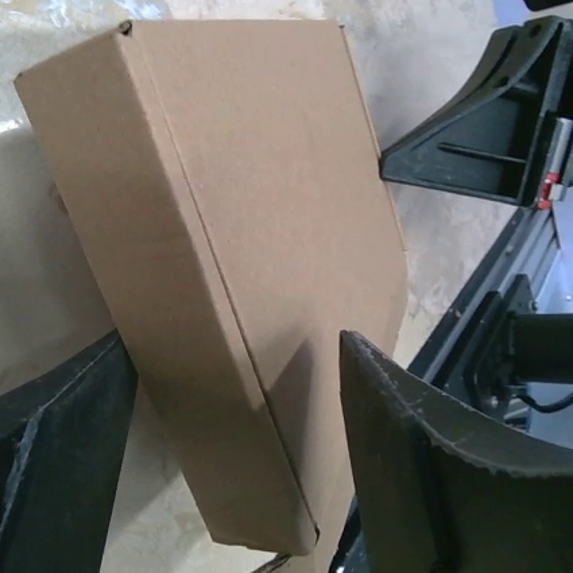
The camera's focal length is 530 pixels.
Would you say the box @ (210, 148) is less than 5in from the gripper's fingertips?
Yes.

